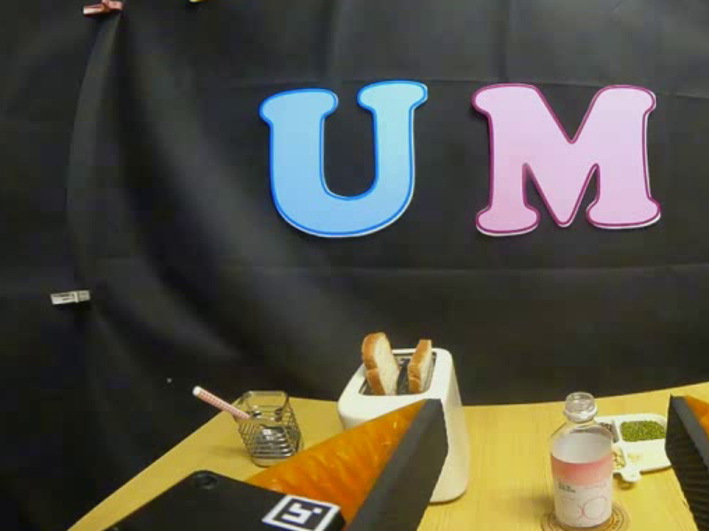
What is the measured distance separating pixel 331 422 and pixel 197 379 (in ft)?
1.072

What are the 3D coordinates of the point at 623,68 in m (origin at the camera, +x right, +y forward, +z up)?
(0.457, 0.649, 0.416)

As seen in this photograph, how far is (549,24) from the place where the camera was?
664 millimetres

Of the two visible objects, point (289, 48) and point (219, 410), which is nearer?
point (289, 48)

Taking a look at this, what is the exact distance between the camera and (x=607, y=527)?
13.43 inches

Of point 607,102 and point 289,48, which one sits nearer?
point 607,102

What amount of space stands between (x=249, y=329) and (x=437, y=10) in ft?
2.415

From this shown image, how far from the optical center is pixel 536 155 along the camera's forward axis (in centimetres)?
69.6

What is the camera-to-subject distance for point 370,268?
0.779 m

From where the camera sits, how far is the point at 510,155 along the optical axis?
705 millimetres

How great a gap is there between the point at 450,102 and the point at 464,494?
26.30 inches

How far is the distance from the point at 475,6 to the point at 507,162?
0.346 m

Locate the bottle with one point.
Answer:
(582,471)

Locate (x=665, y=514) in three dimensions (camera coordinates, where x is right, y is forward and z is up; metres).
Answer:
(0.273, 0.332, -0.319)

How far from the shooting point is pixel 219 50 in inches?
31.09

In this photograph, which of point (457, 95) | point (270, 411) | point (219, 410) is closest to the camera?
point (270, 411)

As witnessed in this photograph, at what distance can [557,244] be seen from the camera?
0.712m

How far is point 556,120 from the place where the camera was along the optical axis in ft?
2.254
